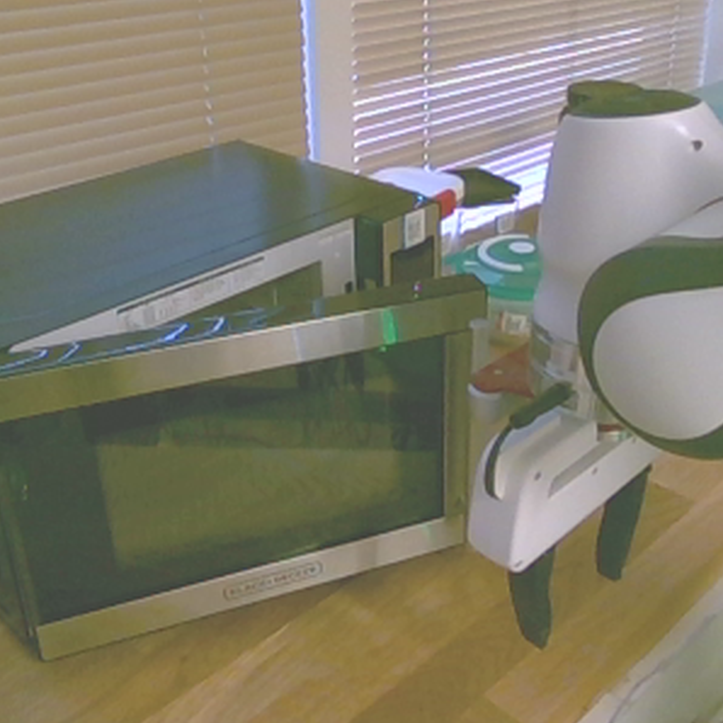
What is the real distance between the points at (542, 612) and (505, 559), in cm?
8.6
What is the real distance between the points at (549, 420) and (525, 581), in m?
0.117
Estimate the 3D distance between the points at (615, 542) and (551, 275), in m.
0.233
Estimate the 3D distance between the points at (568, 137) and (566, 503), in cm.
21.0
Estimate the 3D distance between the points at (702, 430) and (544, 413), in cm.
13.9
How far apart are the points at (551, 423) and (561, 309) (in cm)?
6.6
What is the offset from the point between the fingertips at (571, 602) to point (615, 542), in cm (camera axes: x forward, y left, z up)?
1.0, -3.2, 3.8
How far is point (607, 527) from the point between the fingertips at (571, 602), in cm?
5.6
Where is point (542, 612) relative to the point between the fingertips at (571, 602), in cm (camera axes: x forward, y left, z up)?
-5.7, 2.8, 1.3
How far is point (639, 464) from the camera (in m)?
0.617
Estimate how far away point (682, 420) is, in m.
0.402
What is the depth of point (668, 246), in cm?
40.9
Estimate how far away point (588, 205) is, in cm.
49.8
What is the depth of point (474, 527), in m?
0.546
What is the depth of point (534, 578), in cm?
58.5
